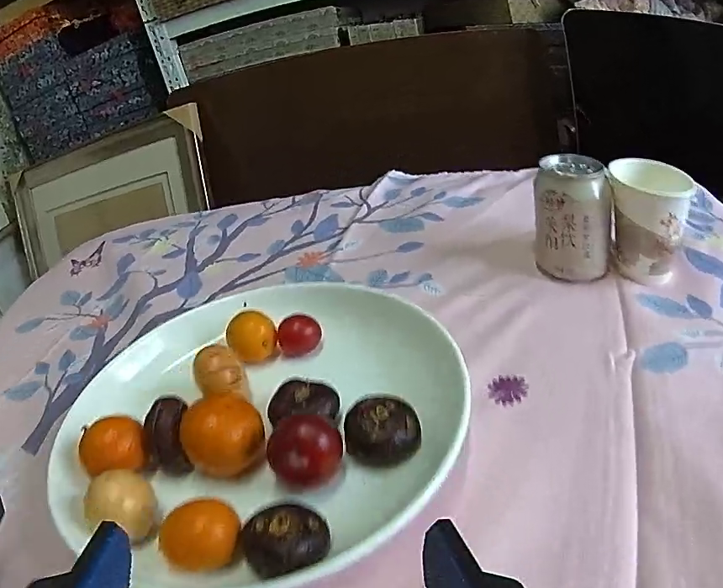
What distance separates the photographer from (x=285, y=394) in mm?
297

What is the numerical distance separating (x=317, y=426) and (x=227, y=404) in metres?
0.056

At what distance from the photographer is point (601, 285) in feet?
1.279

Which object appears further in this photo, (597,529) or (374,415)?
(374,415)

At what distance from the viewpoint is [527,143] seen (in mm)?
1099

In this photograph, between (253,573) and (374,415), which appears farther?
(374,415)

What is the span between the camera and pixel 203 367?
316 millimetres

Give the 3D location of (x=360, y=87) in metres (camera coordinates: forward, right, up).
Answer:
(1.119, 0.011, 0.474)

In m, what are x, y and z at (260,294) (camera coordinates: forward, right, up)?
(0.400, -0.079, 0.001)

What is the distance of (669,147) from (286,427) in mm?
1067

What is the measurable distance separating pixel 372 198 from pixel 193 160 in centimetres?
75.8

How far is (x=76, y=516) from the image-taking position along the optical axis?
23.5cm

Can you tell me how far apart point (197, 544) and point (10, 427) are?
0.269m

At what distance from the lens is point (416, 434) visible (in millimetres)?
263

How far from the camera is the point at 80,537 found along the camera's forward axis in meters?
0.217

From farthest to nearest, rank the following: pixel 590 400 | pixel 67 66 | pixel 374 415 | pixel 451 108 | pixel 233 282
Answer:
pixel 67 66
pixel 451 108
pixel 233 282
pixel 590 400
pixel 374 415

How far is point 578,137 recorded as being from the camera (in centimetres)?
100.0

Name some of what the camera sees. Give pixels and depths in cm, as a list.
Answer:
- pink drink can (572, 219): 37.4 cm
- small red tomato (299, 334): 35.5 cm
- pale yellow round fruit (118, 502): 22.6 cm
- paper cup (648, 219): 35.0 cm
